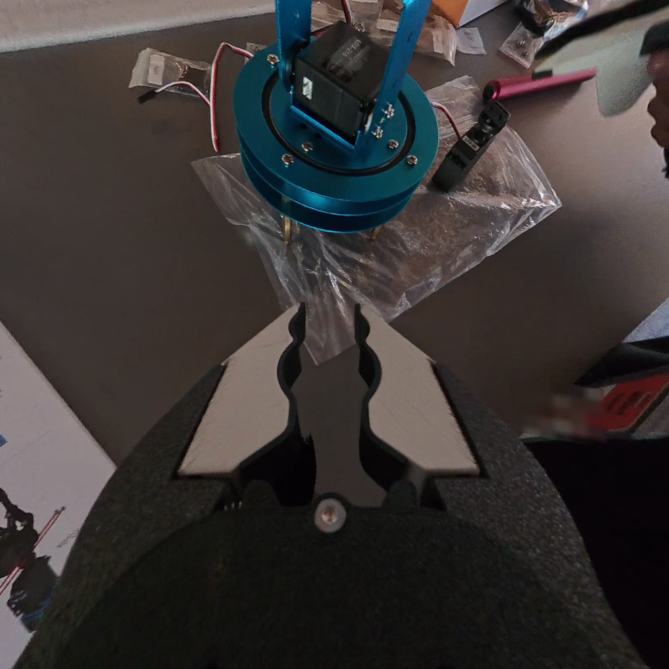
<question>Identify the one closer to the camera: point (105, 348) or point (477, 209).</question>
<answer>point (105, 348)</answer>
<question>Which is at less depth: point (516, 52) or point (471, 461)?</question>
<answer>point (471, 461)</answer>
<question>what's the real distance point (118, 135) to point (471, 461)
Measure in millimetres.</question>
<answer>approximately 311 mm</answer>
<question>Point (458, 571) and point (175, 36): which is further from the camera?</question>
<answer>point (175, 36)</answer>
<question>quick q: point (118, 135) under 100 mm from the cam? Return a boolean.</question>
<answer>false</answer>
